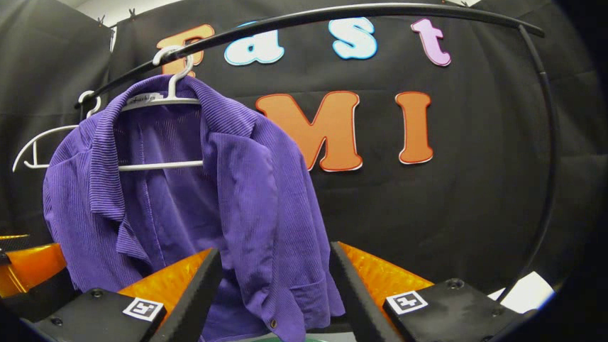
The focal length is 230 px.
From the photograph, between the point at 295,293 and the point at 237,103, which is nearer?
the point at 237,103

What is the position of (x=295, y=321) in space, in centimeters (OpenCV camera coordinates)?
(-0.2, 38.3, 40.7)

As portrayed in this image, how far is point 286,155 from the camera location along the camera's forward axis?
0.367m

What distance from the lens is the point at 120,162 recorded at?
0.243 m

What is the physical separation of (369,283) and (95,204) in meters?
0.303

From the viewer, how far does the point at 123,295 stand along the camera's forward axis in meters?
0.061

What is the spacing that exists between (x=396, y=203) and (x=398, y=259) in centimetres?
31.2

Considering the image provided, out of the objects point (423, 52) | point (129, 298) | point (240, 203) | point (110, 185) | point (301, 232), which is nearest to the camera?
point (129, 298)

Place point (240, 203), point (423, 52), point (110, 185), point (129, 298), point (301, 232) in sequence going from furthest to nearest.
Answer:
point (423, 52)
point (301, 232)
point (240, 203)
point (110, 185)
point (129, 298)

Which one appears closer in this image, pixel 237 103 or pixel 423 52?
pixel 237 103

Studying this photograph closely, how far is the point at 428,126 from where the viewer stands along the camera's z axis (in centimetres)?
82.0

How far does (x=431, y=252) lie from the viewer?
0.902 meters

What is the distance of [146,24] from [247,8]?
551 mm

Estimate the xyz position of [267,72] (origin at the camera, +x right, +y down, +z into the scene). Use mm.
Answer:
(-132, -430, 788)

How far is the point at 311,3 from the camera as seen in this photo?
775 millimetres

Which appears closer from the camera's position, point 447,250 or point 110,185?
point 110,185

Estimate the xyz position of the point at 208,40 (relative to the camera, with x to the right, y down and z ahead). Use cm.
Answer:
(-12.5, -20.2, 24.1)

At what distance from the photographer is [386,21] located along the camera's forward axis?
767 millimetres

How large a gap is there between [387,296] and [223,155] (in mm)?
273

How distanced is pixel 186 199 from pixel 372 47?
91.3 cm

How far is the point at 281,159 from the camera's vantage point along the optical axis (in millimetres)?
364

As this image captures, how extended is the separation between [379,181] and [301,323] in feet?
2.043

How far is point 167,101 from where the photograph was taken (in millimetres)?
267
